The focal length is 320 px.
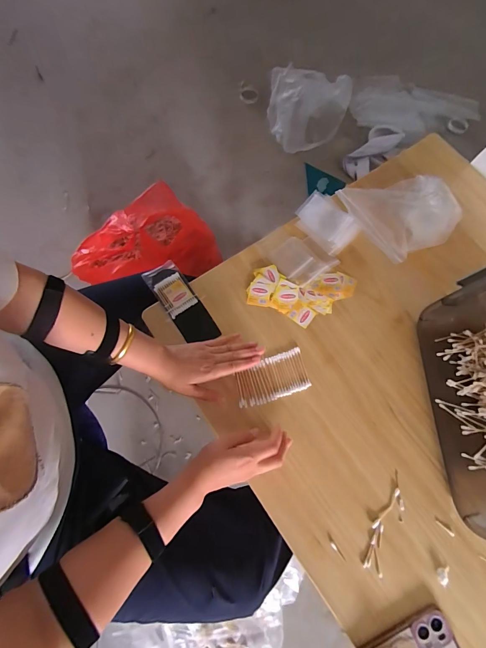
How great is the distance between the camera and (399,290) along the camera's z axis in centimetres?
62.0

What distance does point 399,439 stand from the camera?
1.772 ft

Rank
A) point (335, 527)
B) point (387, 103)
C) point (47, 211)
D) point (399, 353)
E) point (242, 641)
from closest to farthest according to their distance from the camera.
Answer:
point (335, 527) < point (399, 353) < point (242, 641) < point (47, 211) < point (387, 103)

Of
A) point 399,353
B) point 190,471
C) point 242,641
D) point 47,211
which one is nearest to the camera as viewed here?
point 190,471

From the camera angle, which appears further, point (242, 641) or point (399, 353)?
point (242, 641)

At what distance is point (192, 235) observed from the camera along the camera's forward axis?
3.349 ft

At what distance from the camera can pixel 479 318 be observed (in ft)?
1.870

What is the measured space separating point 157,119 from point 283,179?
577 millimetres

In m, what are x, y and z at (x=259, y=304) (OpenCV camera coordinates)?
(0.032, -0.038, 0.602)

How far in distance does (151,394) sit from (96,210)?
2.610 ft

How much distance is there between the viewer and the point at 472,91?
1744mm

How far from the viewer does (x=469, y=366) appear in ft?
1.822

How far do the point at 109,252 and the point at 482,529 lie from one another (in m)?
0.924

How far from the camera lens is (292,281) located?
0.613m

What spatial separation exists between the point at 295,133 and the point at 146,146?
0.620m

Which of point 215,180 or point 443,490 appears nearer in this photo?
point 443,490

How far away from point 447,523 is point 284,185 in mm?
1224

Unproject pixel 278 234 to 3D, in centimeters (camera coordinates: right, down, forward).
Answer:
(7.3, -18.2, 64.6)

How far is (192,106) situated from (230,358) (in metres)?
1.337

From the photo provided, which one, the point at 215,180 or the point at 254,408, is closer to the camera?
the point at 254,408

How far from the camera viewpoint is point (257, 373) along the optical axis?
56.3 cm

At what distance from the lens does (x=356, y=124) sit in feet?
4.475

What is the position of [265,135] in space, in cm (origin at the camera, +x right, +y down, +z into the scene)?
(9.4, -79.3, 133.0)
